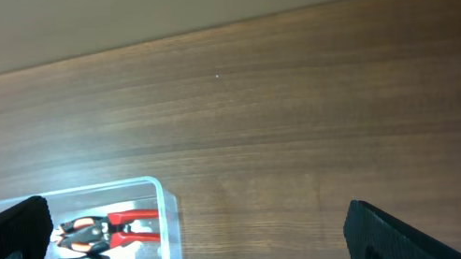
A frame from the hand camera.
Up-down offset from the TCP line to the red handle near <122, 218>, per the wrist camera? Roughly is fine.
down 11 inches
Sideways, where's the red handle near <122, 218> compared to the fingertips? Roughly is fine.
left 5 inches
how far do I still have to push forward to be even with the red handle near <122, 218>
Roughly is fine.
11 inches
